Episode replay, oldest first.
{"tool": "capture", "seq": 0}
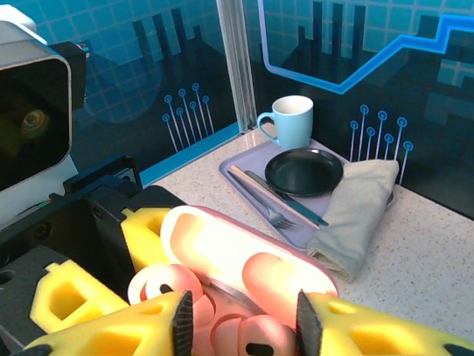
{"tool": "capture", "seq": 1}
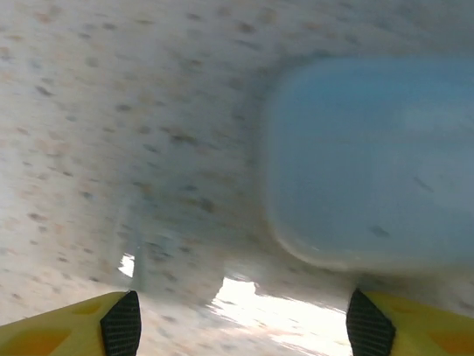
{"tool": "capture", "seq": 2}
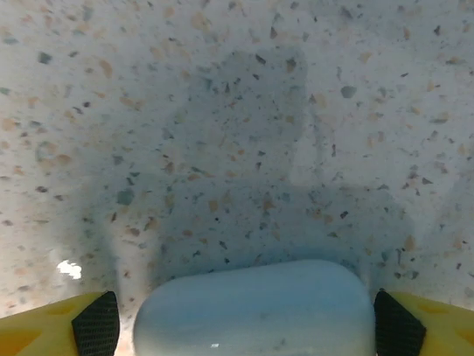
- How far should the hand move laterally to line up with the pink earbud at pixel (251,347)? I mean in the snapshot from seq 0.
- 0.2 centimetres right.
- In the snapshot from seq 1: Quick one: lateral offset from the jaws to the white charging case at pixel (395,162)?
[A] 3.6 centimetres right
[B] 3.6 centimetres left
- A
